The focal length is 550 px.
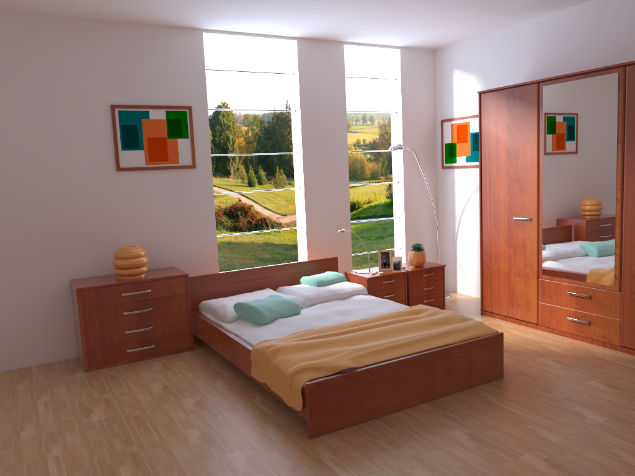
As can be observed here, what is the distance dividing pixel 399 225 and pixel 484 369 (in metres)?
2.68

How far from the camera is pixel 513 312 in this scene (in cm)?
469

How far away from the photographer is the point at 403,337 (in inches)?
133

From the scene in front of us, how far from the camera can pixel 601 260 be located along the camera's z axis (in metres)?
3.94

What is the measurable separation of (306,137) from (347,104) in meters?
2.48

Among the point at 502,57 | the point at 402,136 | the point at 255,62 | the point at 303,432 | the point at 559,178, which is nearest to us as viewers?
the point at 303,432

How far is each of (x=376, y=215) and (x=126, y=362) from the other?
441 cm

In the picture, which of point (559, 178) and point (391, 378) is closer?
point (391, 378)

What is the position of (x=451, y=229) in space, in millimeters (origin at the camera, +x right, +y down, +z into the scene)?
(1435, -97, 5905)

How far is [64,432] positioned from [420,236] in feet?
13.2

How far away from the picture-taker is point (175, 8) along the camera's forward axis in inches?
158

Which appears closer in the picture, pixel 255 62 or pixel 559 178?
pixel 559 178

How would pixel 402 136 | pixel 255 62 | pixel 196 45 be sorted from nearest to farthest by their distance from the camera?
pixel 196 45
pixel 402 136
pixel 255 62

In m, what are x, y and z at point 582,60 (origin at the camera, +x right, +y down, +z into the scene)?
(2.13, -1.43, 4.41)

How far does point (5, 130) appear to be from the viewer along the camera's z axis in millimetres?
3960

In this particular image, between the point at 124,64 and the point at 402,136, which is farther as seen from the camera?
the point at 402,136

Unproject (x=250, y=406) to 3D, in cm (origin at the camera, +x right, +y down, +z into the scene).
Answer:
(-40, 100, 327)

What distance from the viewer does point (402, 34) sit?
5108mm

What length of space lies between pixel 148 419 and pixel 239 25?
3.14m

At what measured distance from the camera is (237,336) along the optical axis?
3.72 m

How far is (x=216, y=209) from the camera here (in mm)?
6977

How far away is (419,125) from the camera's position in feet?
19.1

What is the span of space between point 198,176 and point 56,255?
50.1 inches
